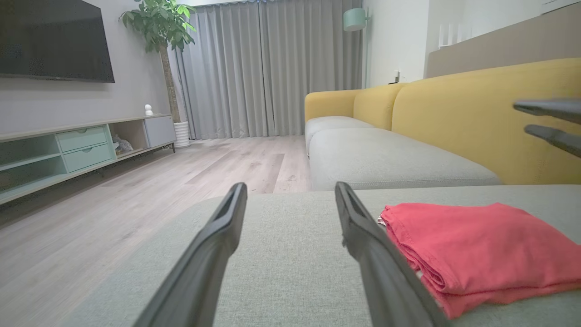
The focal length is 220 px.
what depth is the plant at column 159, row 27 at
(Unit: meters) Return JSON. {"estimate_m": 2.587}
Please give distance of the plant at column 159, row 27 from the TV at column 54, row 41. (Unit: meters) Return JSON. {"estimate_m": 1.270}
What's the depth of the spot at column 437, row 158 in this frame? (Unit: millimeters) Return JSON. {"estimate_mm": 770}
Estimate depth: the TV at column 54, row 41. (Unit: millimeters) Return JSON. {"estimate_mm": 1585}
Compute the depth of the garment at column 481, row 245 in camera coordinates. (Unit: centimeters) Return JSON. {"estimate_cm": 23.8}
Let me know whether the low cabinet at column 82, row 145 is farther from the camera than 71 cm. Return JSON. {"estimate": true}
